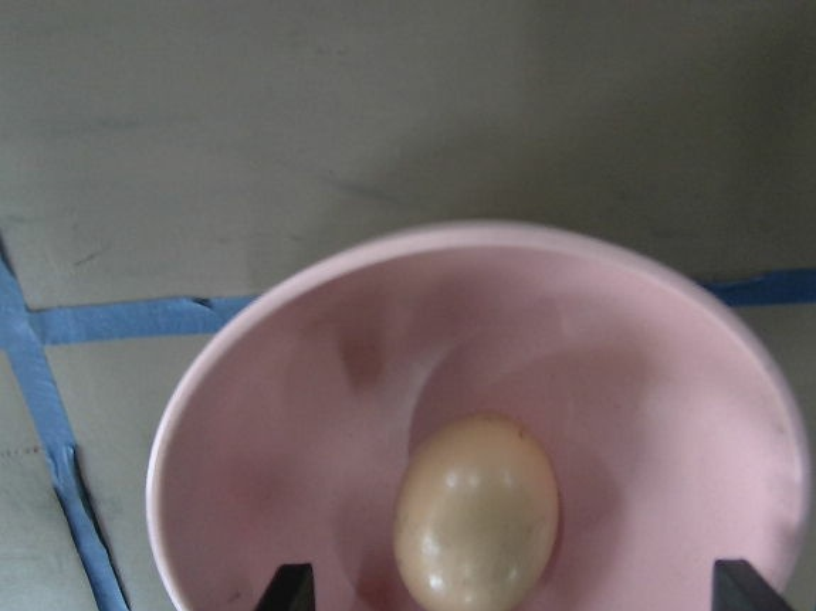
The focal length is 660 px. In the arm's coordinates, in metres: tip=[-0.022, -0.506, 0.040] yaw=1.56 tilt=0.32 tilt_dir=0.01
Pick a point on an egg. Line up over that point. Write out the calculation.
Egg: at (474, 518)
Where the gripper would land: (507, 567)
Offset right in the picture ≈ -0.008 m
Offset up in the picture ≈ 0.013 m
Picture right, in the arm's axes = (cos(yaw), sin(yaw)) = (cos(1.56), sin(1.56)) = (0.011, 1.000)
Picture up, in the arm's axes = (-sin(yaw), cos(yaw)) = (-1.000, 0.011)
Move = offset right × picture right + offset up × picture up = -0.008 × (0.011, 1.000) + 0.013 × (-1.000, 0.011) = (-0.013, -0.008) m
Goal = tip + move = (-0.022, -0.506) + (-0.013, -0.008) = (-0.035, -0.514) m
Length of the move = √((-0.013)² + (-0.008)²) = 0.015 m
Lined up before moving (within 0.02 m)? 0.015 < 0.02, so yes
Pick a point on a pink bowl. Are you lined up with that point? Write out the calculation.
Pink bowl: at (639, 396)
Where the gripper would land: (507, 567)
Offset right in the picture ≈ 0.036 m
Offset up in the picture ≈ 0.035 m
Picture right, in the arm's axes = (cos(yaw), sin(yaw)) = (cos(1.56), sin(1.56)) = (0.011, 1.000)
Picture up, in the arm's axes = (-sin(yaw), cos(yaw)) = (-1.000, 0.011)
Move = offset right × picture right + offset up × picture up = 0.036 × (0.011, 1.000) + 0.035 × (-1.000, 0.011) = (-0.035, 0.036) m
Goal = tip + move = (-0.022, -0.506) + (-0.035, 0.036) = (-0.057, -0.470) m
Length of the move = √((-0.035)² + 0.036²) = 0.050 m
Lined up (within 0.02 m)? 0.050 ≥ 0.02, so no
